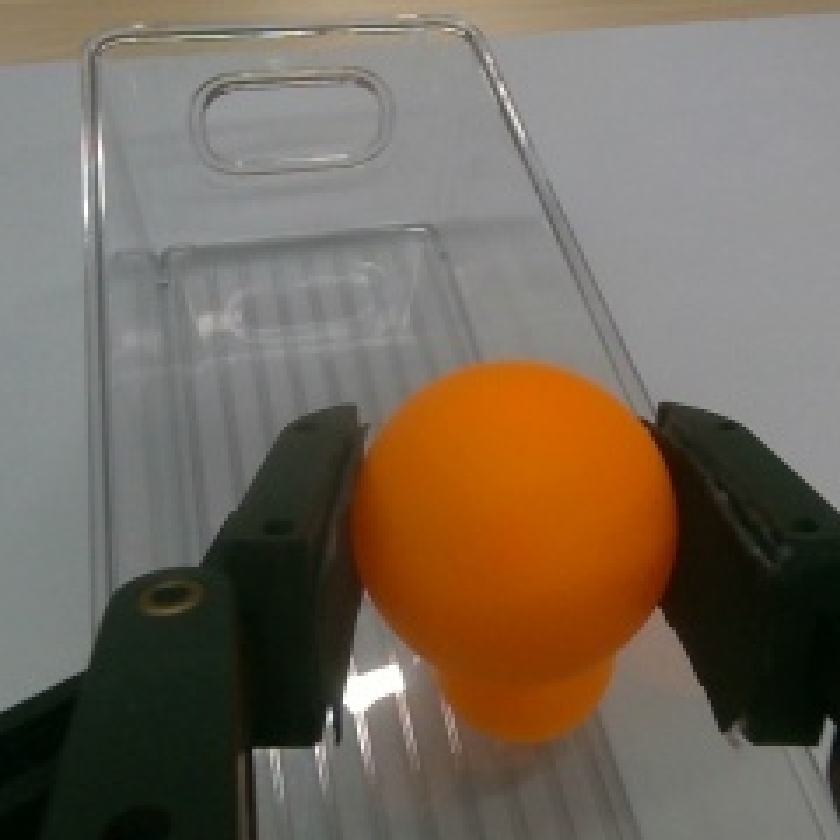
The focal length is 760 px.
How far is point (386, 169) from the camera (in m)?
0.276
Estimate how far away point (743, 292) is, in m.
0.263
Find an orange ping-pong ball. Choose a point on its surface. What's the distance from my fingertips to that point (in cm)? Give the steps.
Where the fingertips would meet: pixel (499, 470), depth ≈ 11.4 cm
Orange ping-pong ball: pixel (512, 502), depth ≈ 7.4 cm
Ahead = object depth - fingertip depth = 7.4 - 11.4 = -4.0 cm
Right of the fingertips ≈ -0.2 cm
Down from the fingertips ≈ 0.1 cm
Total distance = √(ahead² + right² + down²) = √((-4.0)² + (-0.2)² + 0.1²) = 4.0 cm
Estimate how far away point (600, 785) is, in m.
0.175
